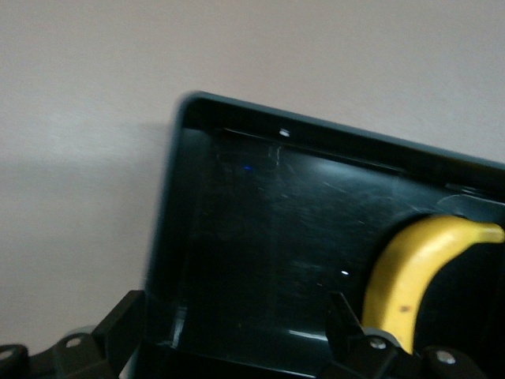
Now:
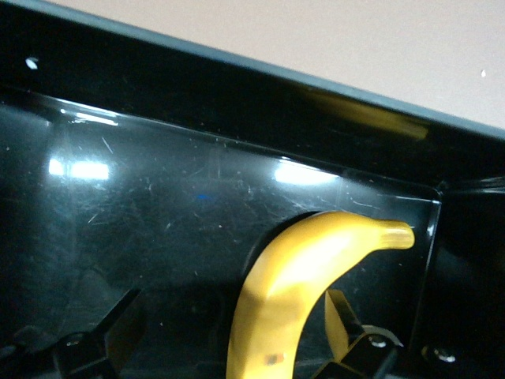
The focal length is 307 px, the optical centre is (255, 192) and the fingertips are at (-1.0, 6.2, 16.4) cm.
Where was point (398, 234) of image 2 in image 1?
[492, 232]
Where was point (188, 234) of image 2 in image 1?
[340, 227]
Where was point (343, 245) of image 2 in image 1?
[454, 239]
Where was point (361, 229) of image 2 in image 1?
[466, 229]
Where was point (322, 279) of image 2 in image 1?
[438, 261]
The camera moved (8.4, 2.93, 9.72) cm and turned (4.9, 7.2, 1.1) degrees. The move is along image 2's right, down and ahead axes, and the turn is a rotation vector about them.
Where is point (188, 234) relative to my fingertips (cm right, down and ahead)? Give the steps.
Same point in image 1: (340, 227)
Lens distortion: small
With the camera's turn undone = (340, 227) rotated by (-4.9, -7.2, -1.1) degrees = (301, 251)
Parallax in x = 301 - 188 = 113 px
Pixels from centre = 301 - 255 = 46 px
Depth = (focal length * move right - pixels from centre * move ahead) / parallax = (307 * 8.4 - 46 * 9.72) / 113 = (2578.8 - 447.12) / 113 = 2131.68 / 113 = 18.9 cm
Right of the camera = (x - centre x) * depth / focal length = (188 - 255) * 18.9 / 307 = -4.1 cm
Down from the camera = (y - centre y) * depth / focal length = (234 - 192) * 18.9 / 307 = 2.6 cm
From the fingertips = (right, down, depth) - fingertips = (-4.1, 2.6, 18.9) - (-1.0, 6.2, 16.4) = (-3.1, -3.6, 2.5) cm
Is that point where the fingertips would close? no
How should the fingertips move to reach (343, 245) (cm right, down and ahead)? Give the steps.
Same point in image 1: (454, 239)
Lens distortion: small
With the camera's turn undone = (454, 239) rotated by (-4.9, -7.2, -1.1) degrees = (407, 259)
Parallax in x = 407 - 343 = 64 px
Pixels from centre = 407 - 255 = 152 px
Depth = (focal length * move right - pixels from centre * move ahead) / parallax = (307 * 8.4 - 152 * 9.72) / 64 = (2578.8 - 1477.44) / 64 = 1101.36 / 64 = 17.2 cm
Right of the camera = (x - centre x) * depth / focal length = (343 - 255) * 17.2 / 307 = 4.9 cm
Down from the camera = (y - centre y) * depth / focal length = (245 - 192) * 17.2 / 307 = 3.0 cm
From the fingertips = (right, down, depth) - fingertips = (4.9, 3.0, 17.2) - (-1.0, 6.2, 16.4) = (5.9, -3.2, 0.8) cm
Is that point where the fingertips would close? no
